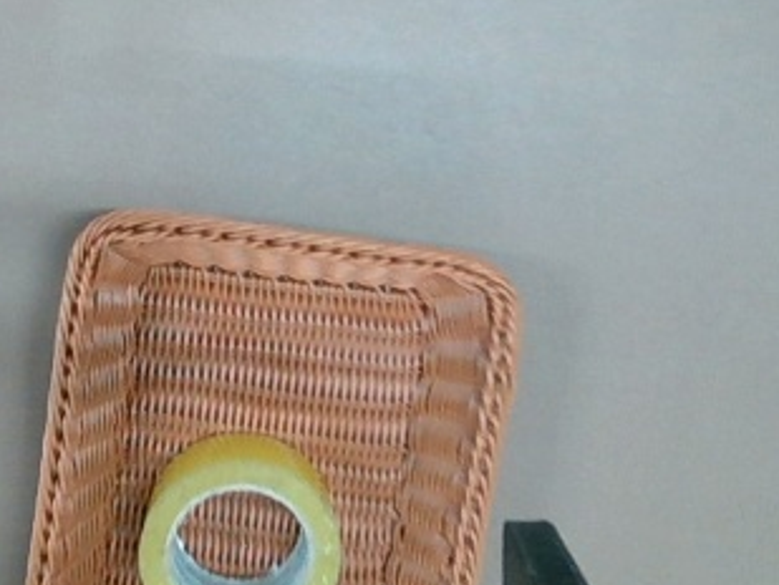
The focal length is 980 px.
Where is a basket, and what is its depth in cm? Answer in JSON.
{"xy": [361, 351], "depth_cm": 58.2}
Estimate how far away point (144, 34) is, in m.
0.567
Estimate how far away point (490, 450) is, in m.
0.530
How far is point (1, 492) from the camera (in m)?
0.585
